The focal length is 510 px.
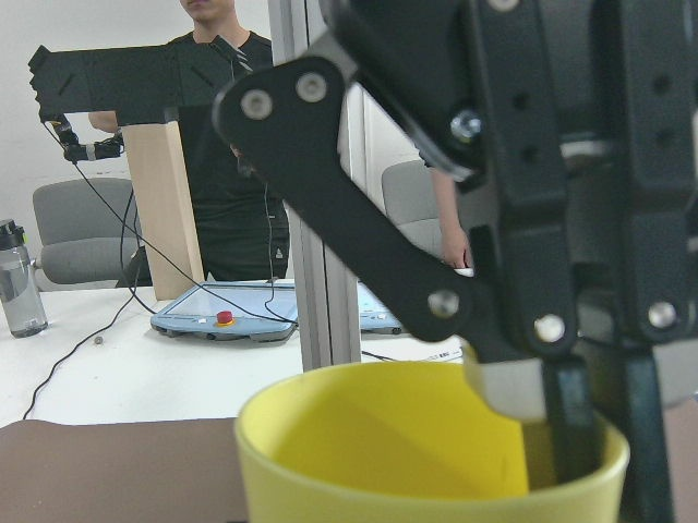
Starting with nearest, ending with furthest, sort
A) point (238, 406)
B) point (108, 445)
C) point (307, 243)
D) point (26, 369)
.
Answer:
point (307, 243) < point (108, 445) < point (238, 406) < point (26, 369)

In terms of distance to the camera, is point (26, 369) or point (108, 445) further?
point (26, 369)

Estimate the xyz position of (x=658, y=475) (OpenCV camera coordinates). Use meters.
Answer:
(0.065, 0.045, 0.107)

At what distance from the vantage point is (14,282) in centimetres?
100.8

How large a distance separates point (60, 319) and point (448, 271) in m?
1.198

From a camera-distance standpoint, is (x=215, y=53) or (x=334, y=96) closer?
(x=334, y=96)

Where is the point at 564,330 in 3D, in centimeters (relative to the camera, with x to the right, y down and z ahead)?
(4.4, 1.3, 10.3)

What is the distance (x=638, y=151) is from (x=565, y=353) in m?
0.043

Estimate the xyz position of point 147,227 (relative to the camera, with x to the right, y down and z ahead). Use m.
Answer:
(-0.452, -0.084, 1.138)

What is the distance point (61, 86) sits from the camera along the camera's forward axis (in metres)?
1.039

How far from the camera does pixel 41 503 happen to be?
472 millimetres

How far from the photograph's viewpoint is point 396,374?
15.3 cm

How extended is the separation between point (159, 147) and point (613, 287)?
1107 mm

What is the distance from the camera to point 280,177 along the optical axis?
11.0cm

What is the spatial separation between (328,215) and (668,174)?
0.227ft

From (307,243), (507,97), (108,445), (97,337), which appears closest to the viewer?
(507,97)

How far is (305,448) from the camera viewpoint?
13.7 centimetres

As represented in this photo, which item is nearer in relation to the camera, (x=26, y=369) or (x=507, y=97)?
(x=507, y=97)

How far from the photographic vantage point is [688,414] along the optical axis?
537mm

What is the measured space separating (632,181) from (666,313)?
2.9cm

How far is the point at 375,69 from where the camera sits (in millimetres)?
110

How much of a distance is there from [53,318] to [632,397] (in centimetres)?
123.7

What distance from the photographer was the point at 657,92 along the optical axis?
10.0 centimetres
